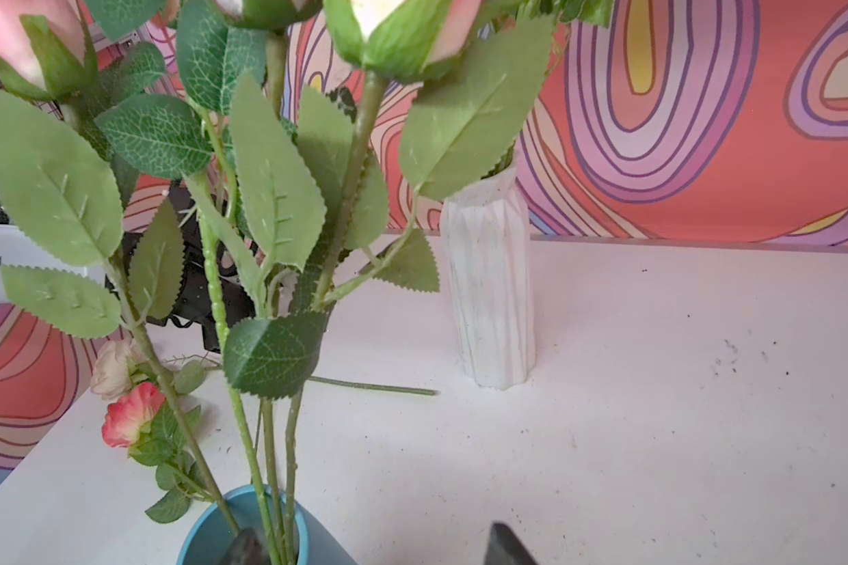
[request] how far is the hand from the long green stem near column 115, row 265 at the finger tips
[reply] Roughly 171mm.
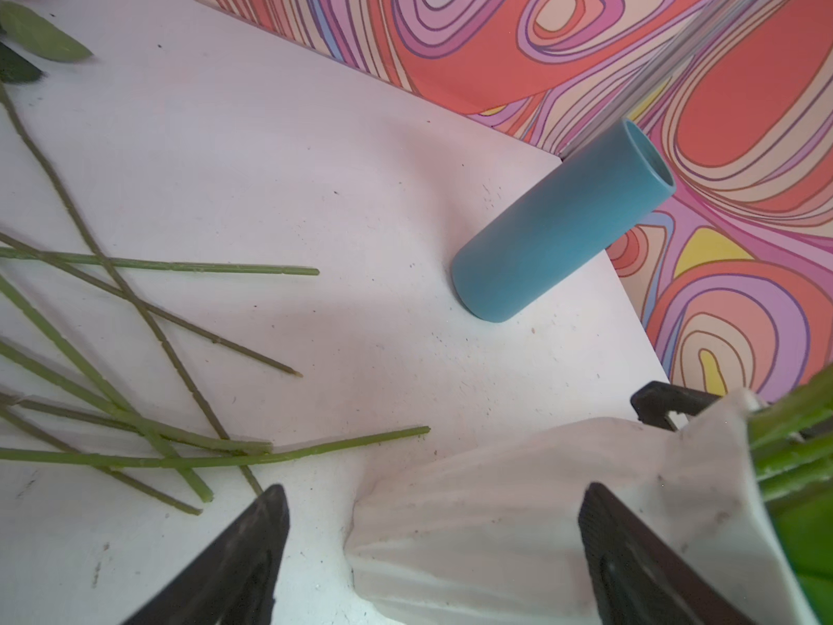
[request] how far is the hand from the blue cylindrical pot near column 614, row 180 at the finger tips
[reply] Roughly 272mm.
